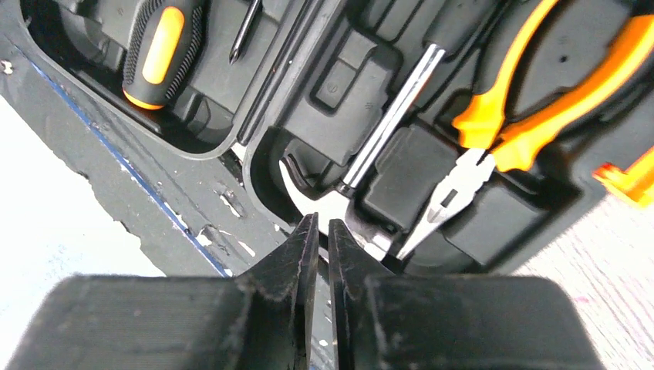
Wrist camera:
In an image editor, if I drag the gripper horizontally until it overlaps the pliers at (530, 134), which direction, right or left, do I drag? right
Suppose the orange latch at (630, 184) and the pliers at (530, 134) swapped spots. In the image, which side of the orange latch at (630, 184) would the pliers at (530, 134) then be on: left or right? right
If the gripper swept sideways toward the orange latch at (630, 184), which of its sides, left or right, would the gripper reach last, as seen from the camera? right
